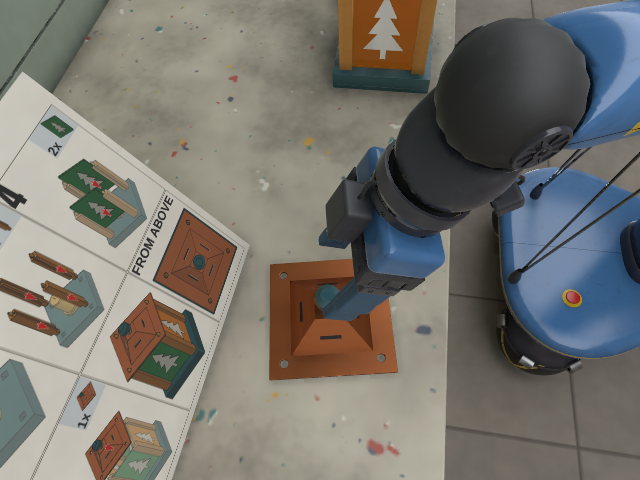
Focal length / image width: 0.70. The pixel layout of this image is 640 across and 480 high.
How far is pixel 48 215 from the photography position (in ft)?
1.272

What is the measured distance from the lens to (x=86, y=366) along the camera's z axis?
15.78 inches

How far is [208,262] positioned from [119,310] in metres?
0.121

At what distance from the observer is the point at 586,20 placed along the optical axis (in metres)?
0.229

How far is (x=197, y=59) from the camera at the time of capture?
30.56 inches

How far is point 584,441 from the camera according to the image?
3.985 feet

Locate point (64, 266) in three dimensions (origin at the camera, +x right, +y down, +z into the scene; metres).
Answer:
(-0.224, 0.023, 0.394)

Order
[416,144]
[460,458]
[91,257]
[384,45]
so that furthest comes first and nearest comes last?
[460,458] → [384,45] → [91,257] → [416,144]

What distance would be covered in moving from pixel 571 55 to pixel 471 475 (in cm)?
124.6

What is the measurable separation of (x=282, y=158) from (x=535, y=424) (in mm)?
1076

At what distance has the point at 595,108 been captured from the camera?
220mm

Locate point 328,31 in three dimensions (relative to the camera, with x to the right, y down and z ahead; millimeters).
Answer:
(15, -367, 792)

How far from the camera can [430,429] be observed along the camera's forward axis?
0.472 meters

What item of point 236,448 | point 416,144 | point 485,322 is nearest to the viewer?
point 416,144

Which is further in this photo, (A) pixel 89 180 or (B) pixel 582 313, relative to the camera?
(B) pixel 582 313

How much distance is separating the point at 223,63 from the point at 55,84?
0.289m

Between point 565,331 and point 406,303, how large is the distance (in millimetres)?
752

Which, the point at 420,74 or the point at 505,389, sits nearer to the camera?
the point at 420,74

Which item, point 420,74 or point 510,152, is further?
point 420,74

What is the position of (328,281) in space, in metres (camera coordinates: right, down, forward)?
(0.010, 0.051, 0.547)

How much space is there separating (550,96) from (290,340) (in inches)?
15.45

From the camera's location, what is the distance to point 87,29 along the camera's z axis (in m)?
0.832

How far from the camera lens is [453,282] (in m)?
1.458
